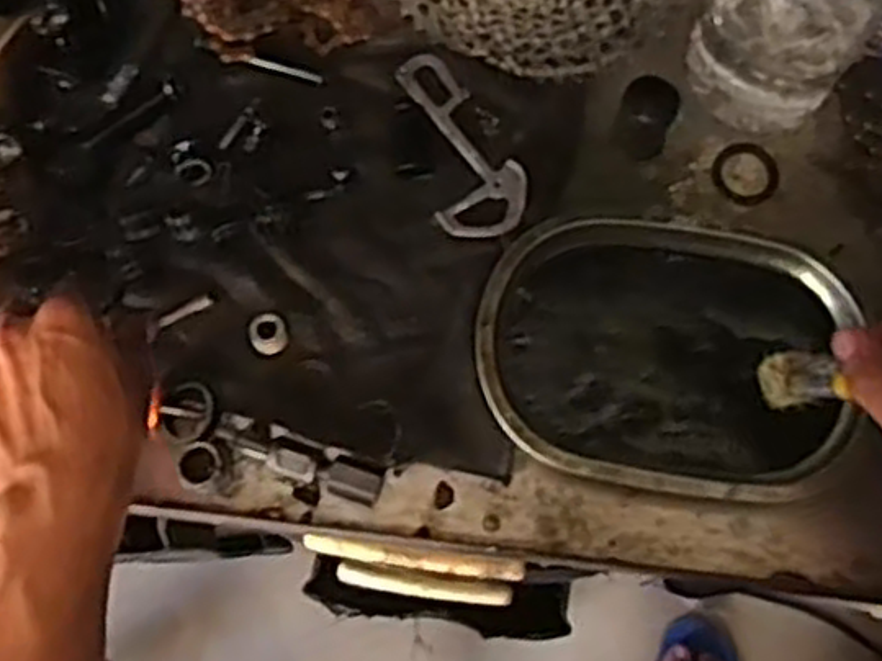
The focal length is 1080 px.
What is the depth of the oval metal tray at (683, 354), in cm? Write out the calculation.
Edge pixels: (474, 322), (863, 322)
Actual size ≈ 22.2 cm
Size in pixels = 863 - 474 = 389 px
Distance = focal length * actual size / size in pixels = 1080 * 22.2 / 389 = 61.6 cm
